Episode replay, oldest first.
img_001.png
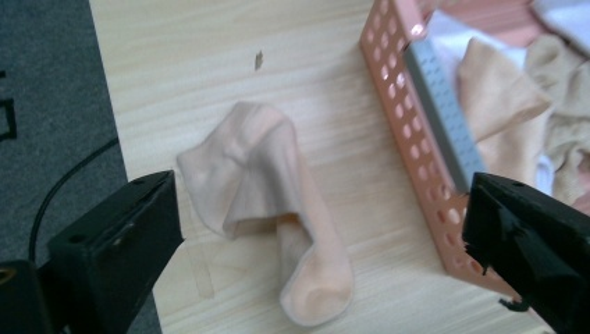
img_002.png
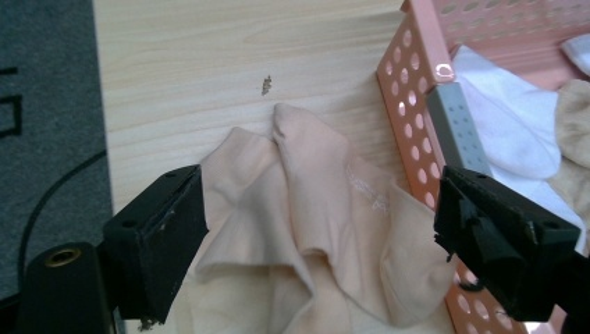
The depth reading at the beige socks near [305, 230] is 19 centimeters.
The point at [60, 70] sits 86 centimeters from the camera.
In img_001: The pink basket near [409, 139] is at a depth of 20 centimeters.
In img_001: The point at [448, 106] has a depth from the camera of 14 centimeters.
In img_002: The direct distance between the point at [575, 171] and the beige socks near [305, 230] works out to 19 centimeters.
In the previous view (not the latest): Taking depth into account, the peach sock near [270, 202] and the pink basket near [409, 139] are 10 centimeters apart.
